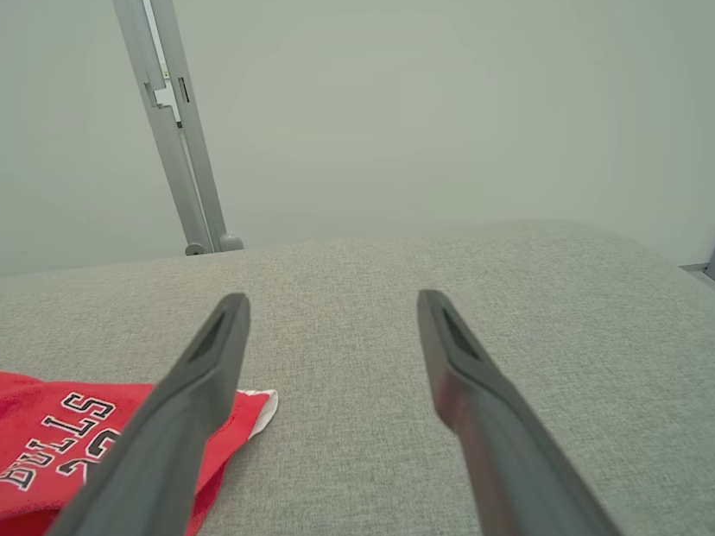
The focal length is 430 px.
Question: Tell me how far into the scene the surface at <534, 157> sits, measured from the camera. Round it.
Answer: 0.73 m

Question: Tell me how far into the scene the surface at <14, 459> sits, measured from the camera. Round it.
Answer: 0.19 m

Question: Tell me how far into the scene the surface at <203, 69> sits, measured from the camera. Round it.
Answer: 0.61 m

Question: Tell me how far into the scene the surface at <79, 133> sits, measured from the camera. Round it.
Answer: 0.62 m

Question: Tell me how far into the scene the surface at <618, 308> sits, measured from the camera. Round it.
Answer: 0.32 m

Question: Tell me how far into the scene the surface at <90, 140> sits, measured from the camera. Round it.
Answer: 0.62 m

